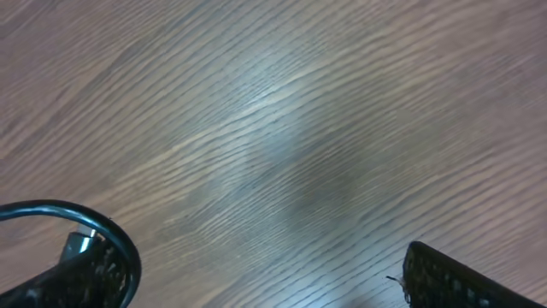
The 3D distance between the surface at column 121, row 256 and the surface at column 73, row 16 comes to 33.0 cm.
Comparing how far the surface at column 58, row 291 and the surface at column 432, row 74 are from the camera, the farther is the surface at column 432, row 74.
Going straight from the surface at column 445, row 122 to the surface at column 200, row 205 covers 27.6 cm.
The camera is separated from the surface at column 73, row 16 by 30.3 cm.
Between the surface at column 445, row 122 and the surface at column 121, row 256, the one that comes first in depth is the surface at column 121, row 256.
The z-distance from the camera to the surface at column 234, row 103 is 29.8 cm.
